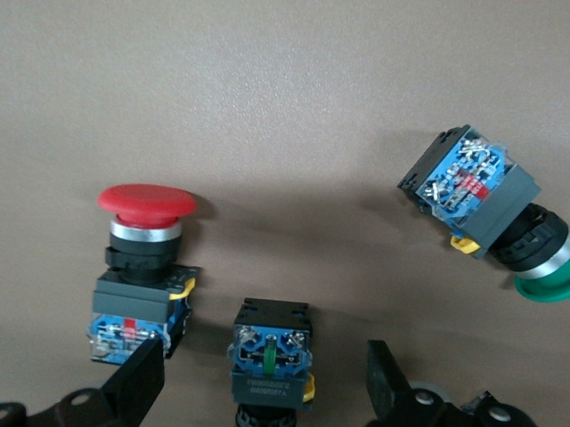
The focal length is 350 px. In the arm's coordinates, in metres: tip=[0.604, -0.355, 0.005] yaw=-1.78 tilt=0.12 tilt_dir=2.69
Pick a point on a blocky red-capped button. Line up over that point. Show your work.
Blocky red-capped button: at (147, 206)
Spot straight below the gripper: (266, 347)
Error right in the image ≈ -0.046 m
Error up in the image ≈ 0.071 m
Image right, in the arm's axes = (cos(yaw), sin(yaw)) = (cos(-1.78), sin(-1.78)) = (-0.208, -0.978)
Image up, in the arm's axes = (-sin(yaw), cos(yaw)) = (0.978, -0.208)
Move = error right · image right + error up · image up = -0.046 · (-0.208, -0.978) + 0.071 · (0.978, -0.208) = (0.079, 0.030) m
Goal = tip + move = (0.604, -0.355) + (0.079, 0.030) = (0.683, -0.325) m
Distance to move = √(0.079² + 0.030²) = 0.085 m
Lined up already (within 0.02 m)? 0.085 ≥ 0.02, so no
